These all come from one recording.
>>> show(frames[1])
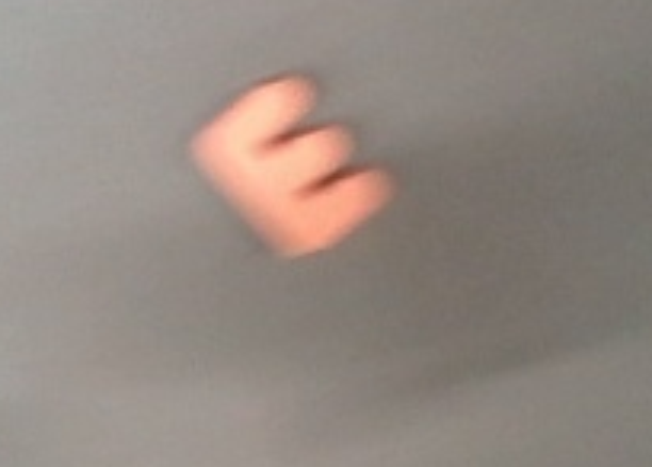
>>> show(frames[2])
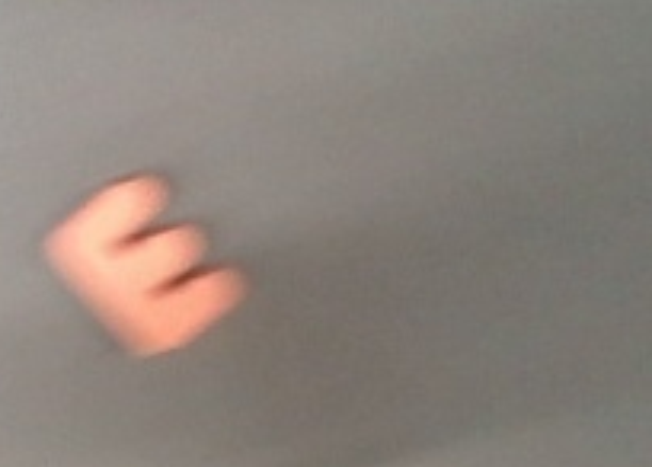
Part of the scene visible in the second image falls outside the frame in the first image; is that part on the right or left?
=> right
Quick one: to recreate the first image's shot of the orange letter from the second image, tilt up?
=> no
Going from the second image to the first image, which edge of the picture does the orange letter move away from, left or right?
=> left
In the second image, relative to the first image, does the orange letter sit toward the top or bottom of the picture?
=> bottom
